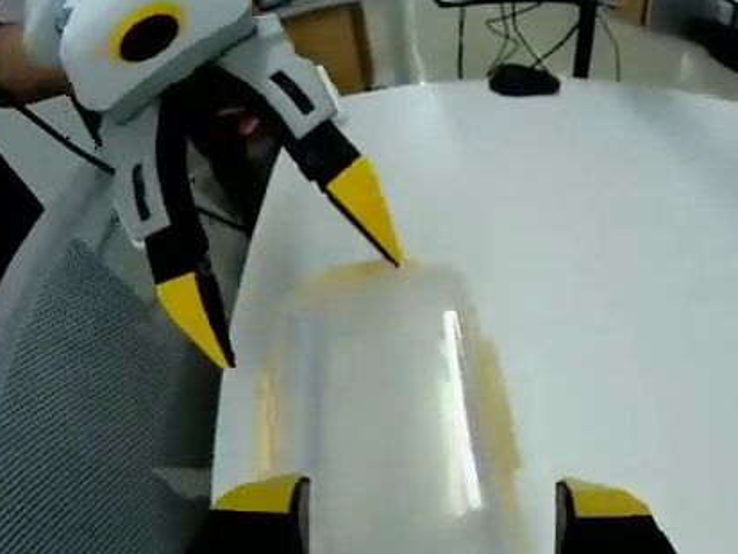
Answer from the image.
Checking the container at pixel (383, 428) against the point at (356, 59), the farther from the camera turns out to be the point at (356, 59).
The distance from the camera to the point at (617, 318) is 22.7 centimetres.
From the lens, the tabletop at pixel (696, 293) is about 22.0 centimetres away.
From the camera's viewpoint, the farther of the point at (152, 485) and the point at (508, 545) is the point at (152, 485).
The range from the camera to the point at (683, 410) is 17.3 centimetres.
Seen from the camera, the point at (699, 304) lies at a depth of 21.4 centimetres.
